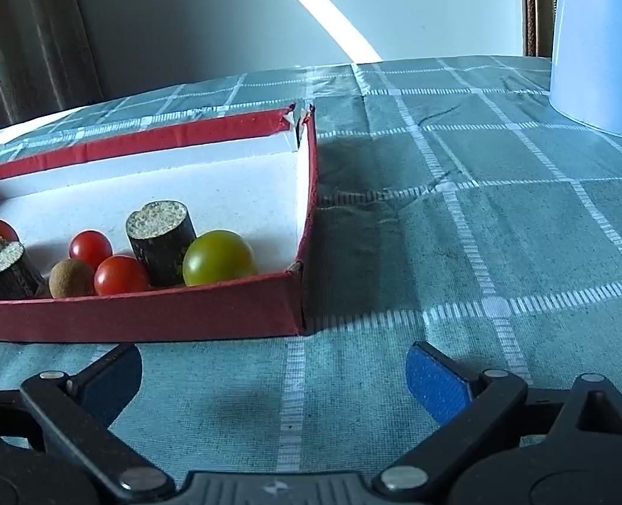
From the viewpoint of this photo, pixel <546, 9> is 731 millimetres away.
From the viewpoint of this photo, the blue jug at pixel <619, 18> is 280 millimetres away.
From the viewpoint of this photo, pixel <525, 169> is 286 millimetres away.
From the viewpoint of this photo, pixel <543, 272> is 201 millimetres away.
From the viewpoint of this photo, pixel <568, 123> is 357 millimetres away.
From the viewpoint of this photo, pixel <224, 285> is 168 millimetres away.
